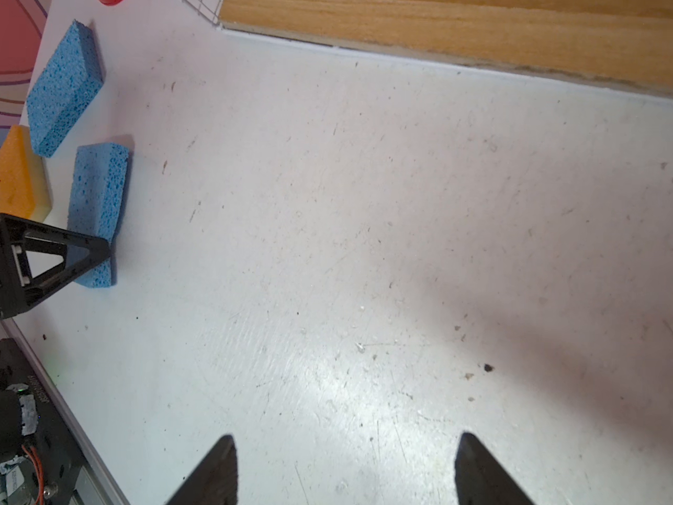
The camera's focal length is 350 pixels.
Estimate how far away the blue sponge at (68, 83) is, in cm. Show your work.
True span: about 12.6 cm
Endpoints: (32, 142), (94, 42)
Span in the image = sqrt((94 - 32)^2 + (142 - 42)^2) = 118 px
Depth = focal length * true span / span in the image = 350 * 12.6 / 118 = 37.4 cm
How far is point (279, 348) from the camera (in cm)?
21.6
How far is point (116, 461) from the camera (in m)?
0.287
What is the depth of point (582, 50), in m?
0.138
